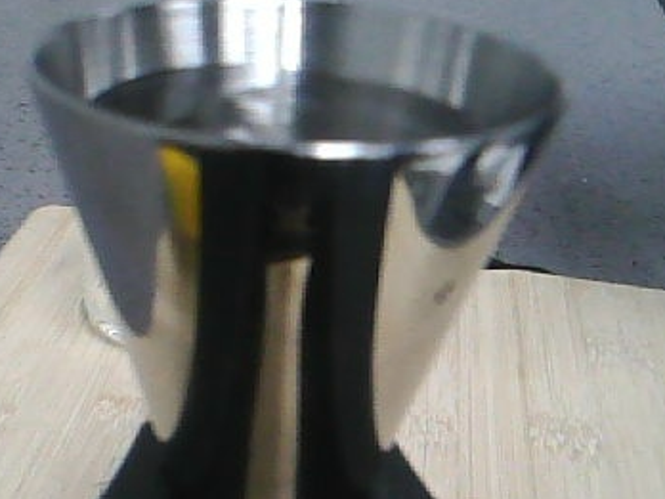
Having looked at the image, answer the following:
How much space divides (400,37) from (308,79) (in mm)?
11

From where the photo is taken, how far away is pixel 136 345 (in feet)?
0.275

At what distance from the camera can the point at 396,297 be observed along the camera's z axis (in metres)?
0.076

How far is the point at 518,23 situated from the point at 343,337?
60.4 centimetres

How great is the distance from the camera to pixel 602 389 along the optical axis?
0.966 ft

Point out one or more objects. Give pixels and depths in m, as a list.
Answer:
- steel jigger (295, 243): 0.069 m

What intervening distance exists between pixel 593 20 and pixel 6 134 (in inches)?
16.35

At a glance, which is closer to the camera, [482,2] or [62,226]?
[62,226]

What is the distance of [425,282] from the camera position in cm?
7.7

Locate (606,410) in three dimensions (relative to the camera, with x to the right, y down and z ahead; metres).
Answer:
(0.080, 0.047, 0.286)

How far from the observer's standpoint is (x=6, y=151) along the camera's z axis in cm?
42.5

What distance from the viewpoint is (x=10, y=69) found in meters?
0.502

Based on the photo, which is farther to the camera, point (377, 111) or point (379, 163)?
point (377, 111)

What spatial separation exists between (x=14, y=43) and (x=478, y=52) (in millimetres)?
489

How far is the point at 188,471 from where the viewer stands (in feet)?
0.289

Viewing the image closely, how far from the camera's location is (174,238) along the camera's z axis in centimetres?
7.0

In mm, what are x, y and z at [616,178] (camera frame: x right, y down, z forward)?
(134, -34, 459)

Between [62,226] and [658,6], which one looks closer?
[62,226]
